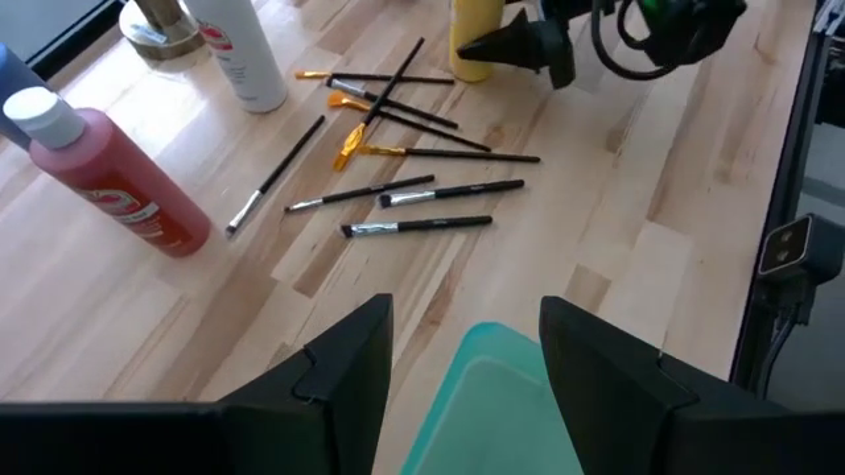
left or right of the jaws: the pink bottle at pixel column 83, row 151 Should be left.
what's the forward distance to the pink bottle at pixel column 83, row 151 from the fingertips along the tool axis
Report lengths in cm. The pink bottle at pixel column 83, row 151 is 16.2 centimeters ahead.
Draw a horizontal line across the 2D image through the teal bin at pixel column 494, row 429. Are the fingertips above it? Yes.
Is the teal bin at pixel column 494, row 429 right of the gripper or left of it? Looks like right.
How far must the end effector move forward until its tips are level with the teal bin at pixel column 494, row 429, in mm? 148 millimeters.
